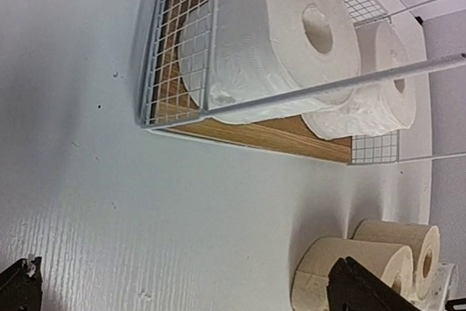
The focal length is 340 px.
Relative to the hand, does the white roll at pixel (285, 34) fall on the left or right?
The side of the gripper that the white roll at pixel (285, 34) is on is the right.

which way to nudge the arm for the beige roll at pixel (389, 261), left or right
In this image, the beige roll at pixel (389, 261) sits on the gripper's right.

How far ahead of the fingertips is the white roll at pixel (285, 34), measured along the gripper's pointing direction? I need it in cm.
Depth-wise, along the approach, the white roll at pixel (285, 34) lies in front of the fingers by 13.6 centimetres.

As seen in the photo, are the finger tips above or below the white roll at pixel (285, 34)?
In the photo, the finger tips are below the white roll at pixel (285, 34).

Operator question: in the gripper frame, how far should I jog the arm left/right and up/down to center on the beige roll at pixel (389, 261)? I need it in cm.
Aligning the claw with the beige roll at pixel (389, 261) in the gripper's own frame takes 19.9 centimetres right and 16.2 centimetres down.

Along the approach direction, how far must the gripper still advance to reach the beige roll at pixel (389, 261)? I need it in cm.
Counting only the direction the gripper points, the beige roll at pixel (389, 261) is ahead of the jaw tips by 11.8 centimetres.

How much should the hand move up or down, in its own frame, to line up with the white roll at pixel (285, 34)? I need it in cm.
According to the wrist camera, the white roll at pixel (285, 34) sits relative to the claw's center line at 4.4 centimetres up.

